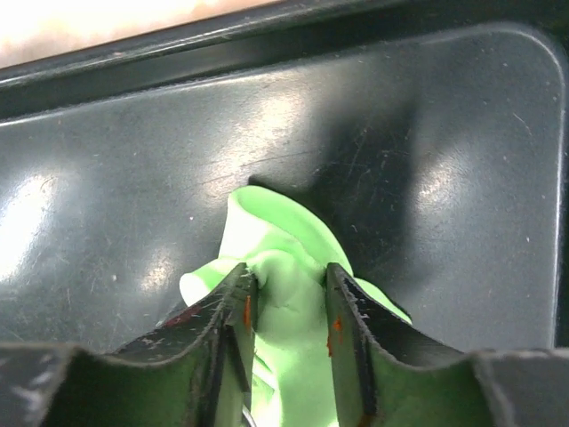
(1) Depth of the black tray at x=457, y=132 from the viewer? Reply in plain English.
Solution: Around 12.5 cm.
(2) Between the point at x=532, y=124 and the point at x=124, y=152, which is further from where the shot was taken? Reply in plain English.
Solution: The point at x=124, y=152.
(3) What's the distance from my viewpoint to the point at x=406, y=132? Reply in plain English.
Solution: Depth: 12.9 cm.
(4) Which one is farther, camera-wise: the point at x=244, y=190 or the point at x=260, y=17? Reply in plain English.
Solution: Probably the point at x=244, y=190.
(5) How much distance separates the camera from the point at x=282, y=131? Reply in plain English.
Solution: About 13.8 cm from the camera.
